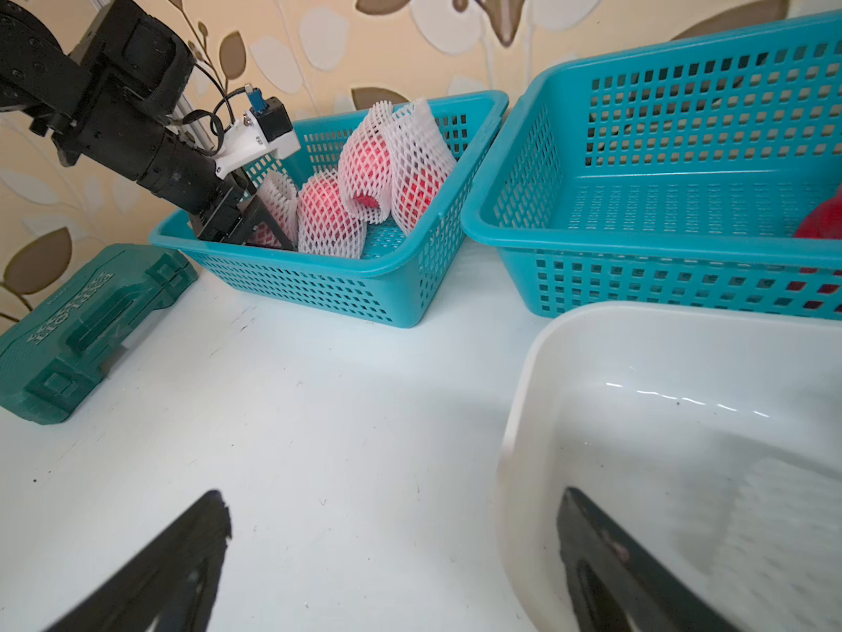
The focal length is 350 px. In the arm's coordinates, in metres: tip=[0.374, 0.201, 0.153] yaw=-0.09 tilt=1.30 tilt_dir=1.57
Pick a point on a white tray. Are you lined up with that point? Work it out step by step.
White tray: pixel (709, 417)
Where the gripper would land if it went straight down: (467, 613)
Error right in the image ~ 0.154 m
Error up in the image ~ 0.077 m
Image right, in the arm's axes = (cos(yaw), sin(yaw)) = (cos(-0.09), sin(-0.09)) = (0.996, -0.090)
Image up, in the arm's axes = (-sin(yaw), cos(yaw)) = (0.090, 0.996)
Move = error right * image right + error up * image up = 0.154 * (0.996, -0.090) + 0.077 * (0.090, 0.996) = (0.160, 0.063) m
Target = tip + move = (0.374, 0.201) + (0.160, 0.063) = (0.534, 0.264) m
Distance to move = sqrt(0.160**2 + 0.063**2) = 0.172 m
Lined up (within 0.02 m)? 0.172 >= 0.02, so no
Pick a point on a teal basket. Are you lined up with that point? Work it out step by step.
Teal basket: pixel (663, 161)
Where the gripper would land if it went straight down: (467, 613)
Error right in the image ~ 0.248 m
Error up in the image ~ 0.316 m
Image right, in the arm's axes = (cos(yaw), sin(yaw)) = (cos(-0.09), sin(-0.09)) = (0.996, -0.090)
Image up, in the arm's axes = (-sin(yaw), cos(yaw)) = (0.090, 0.996)
Move = error right * image right + error up * image up = 0.248 * (0.996, -0.090) + 0.316 * (0.090, 0.996) = (0.275, 0.292) m
Target = tip + move = (0.374, 0.201) + (0.275, 0.292) = (0.649, 0.493) m
Distance to move = sqrt(0.275**2 + 0.292**2) = 0.401 m
Lined up (within 0.02 m)? 0.401 >= 0.02, so no
